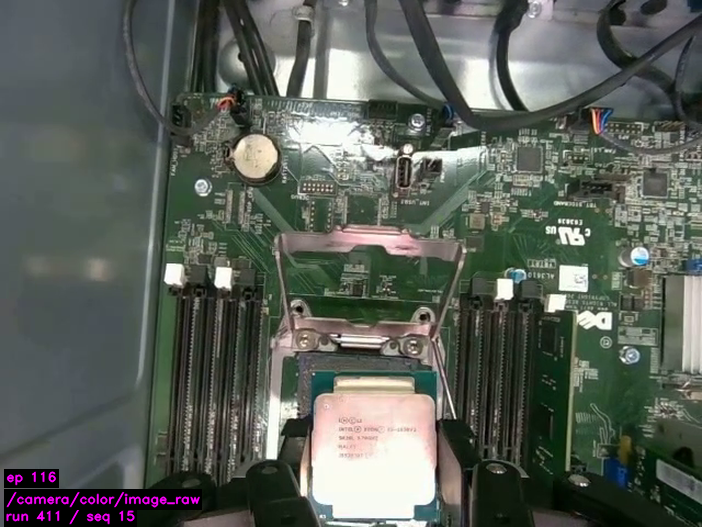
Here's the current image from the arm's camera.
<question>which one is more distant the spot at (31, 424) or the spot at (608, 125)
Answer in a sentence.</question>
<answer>Between the spot at (31, 424) and the spot at (608, 125), the more distant from the lens is the spot at (608, 125).</answer>
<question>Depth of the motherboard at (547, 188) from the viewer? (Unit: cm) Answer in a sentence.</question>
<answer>Along the camera's viewing axis, the motherboard at (547, 188) is 19.7 centimetres out.</answer>
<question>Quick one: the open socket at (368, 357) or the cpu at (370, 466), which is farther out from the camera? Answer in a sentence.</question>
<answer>Looking at the cpu at (370, 466) and the open socket at (368, 357), the one further back is the open socket.</answer>
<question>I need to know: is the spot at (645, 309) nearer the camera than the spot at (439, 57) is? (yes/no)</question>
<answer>No</answer>
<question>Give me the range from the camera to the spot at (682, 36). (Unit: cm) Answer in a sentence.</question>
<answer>The photo places the spot at (682, 36) at a depth of 18.0 centimetres.</answer>
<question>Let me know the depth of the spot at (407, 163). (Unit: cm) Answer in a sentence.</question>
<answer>The camera sees the spot at (407, 163) at a depth of 18.4 centimetres.</answer>
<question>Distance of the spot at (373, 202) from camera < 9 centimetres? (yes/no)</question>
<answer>No</answer>
